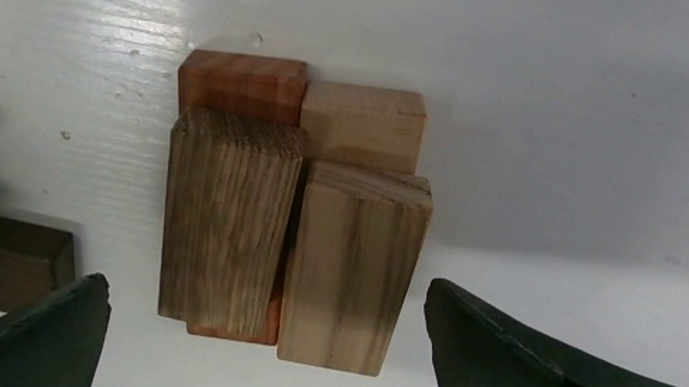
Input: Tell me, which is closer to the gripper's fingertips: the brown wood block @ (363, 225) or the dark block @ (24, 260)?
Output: the brown wood block
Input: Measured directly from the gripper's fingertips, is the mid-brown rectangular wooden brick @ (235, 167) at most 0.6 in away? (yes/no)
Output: no
